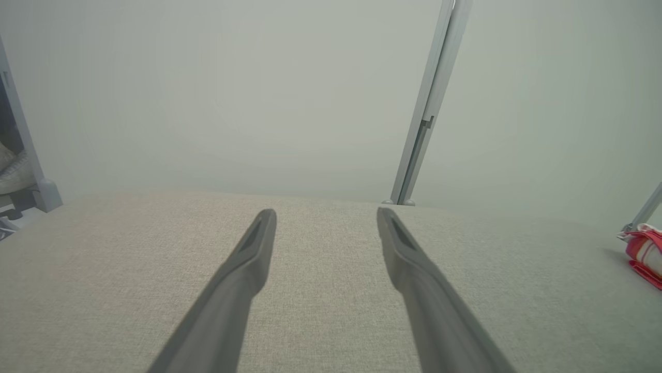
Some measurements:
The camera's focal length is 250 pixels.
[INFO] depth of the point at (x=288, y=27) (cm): 55.1
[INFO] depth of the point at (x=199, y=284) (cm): 24.1
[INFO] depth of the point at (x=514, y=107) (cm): 69.4
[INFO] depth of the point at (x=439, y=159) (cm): 74.9
